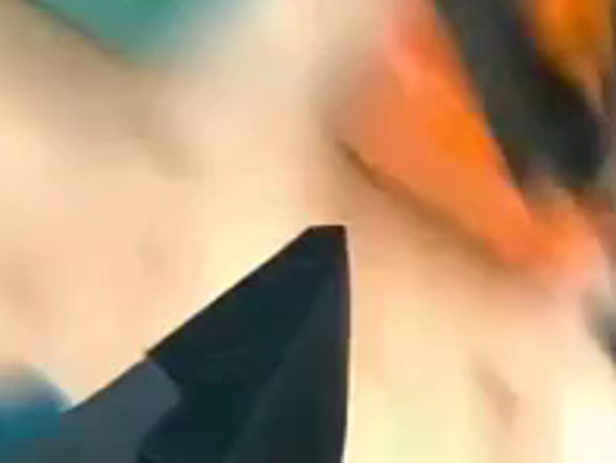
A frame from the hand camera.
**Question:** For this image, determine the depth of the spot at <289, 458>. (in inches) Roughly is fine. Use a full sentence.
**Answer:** From the viewpoint of this photo, the spot at <289, 458> is 3 inches away.

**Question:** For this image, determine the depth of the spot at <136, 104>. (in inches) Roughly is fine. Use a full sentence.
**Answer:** From the viewpoint of this photo, the spot at <136, 104> is 16 inches away.

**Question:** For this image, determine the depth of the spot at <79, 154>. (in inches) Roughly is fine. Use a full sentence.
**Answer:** From the viewpoint of this photo, the spot at <79, 154> is 15 inches away.

